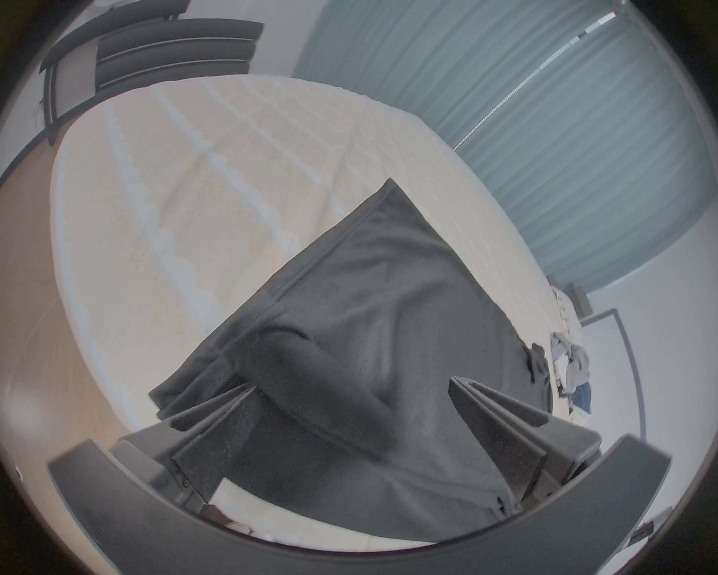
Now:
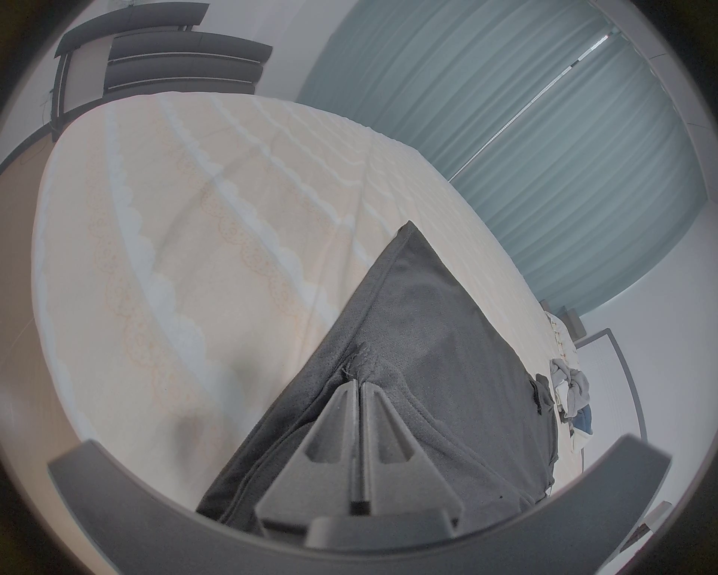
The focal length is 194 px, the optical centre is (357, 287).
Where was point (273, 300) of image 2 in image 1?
[253, 243]
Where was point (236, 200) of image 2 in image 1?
[225, 168]
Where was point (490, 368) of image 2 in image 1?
[473, 323]
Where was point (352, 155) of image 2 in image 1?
[341, 123]
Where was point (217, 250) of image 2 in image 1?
[209, 207]
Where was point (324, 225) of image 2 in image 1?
[303, 185]
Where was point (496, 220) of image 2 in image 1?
[502, 191]
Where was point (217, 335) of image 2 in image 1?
[205, 270]
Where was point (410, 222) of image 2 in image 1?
[390, 180]
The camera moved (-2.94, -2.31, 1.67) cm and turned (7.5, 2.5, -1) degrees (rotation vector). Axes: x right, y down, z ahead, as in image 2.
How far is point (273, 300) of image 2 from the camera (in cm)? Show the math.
Match in image 1: (253, 243)
Lens distortion: too large to triangulate
Estimated depth ≈ 10.8 cm
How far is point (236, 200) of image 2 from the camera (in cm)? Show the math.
Match in image 1: (225, 168)
Lens distortion: too large to triangulate
Estimated depth ≈ 12.5 cm
